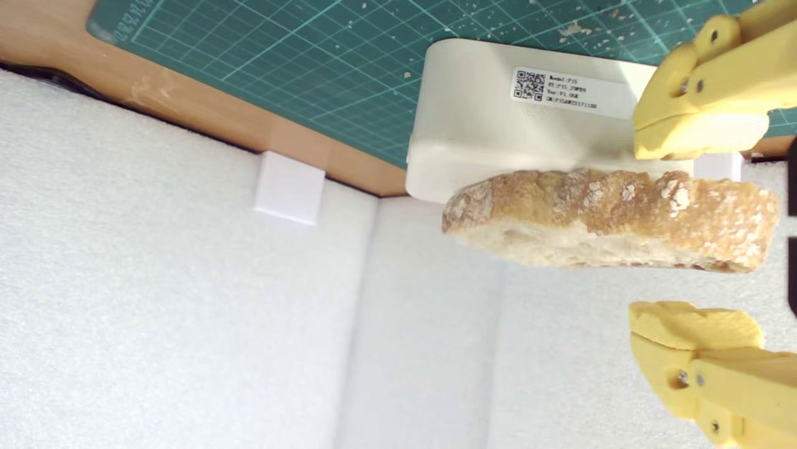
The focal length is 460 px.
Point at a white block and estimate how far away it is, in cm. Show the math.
Pixel: (291, 179)
Endpoints: (258, 180), (320, 195)
Size in pixels = √((320 − 258)² + (195 − 180)²) = 64 px
Physical size ≈ 8.0 cm
Distance = focal length × physical size ÷ size in pixels = 460 × 8.0 ÷ 64 = 57.5 cm
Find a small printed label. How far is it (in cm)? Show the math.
Pixel: (574, 92)
Endpoints: (570, 109), (576, 75)
Size in pixels = √((576 − 570)² + (109 − 75)²) = 35 px
Physical size ≈ 1.8 cm
Distance = focal length × physical size ÷ size in pixels = 460 × 1.8 ÷ 35 = 23.7 cm
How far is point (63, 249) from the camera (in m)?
0.419
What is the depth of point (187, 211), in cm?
48.7
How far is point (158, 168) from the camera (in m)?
0.468
